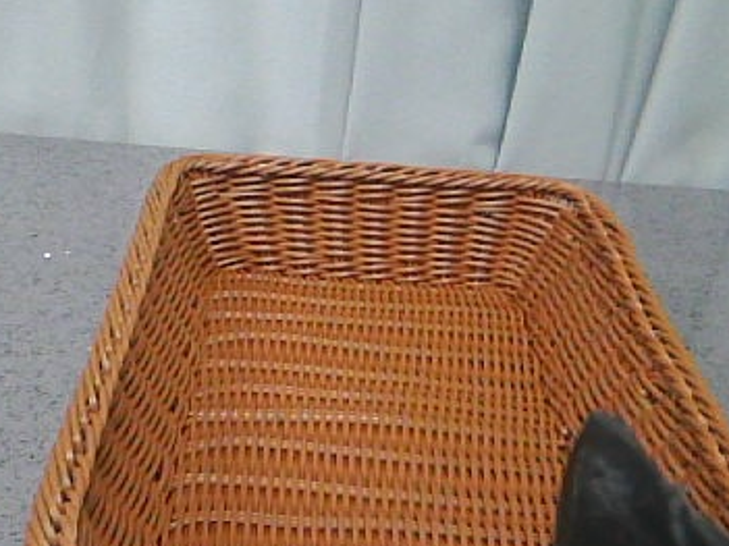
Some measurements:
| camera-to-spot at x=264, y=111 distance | 736mm |
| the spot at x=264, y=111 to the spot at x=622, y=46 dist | 250mm |
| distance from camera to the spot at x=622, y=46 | 724mm |
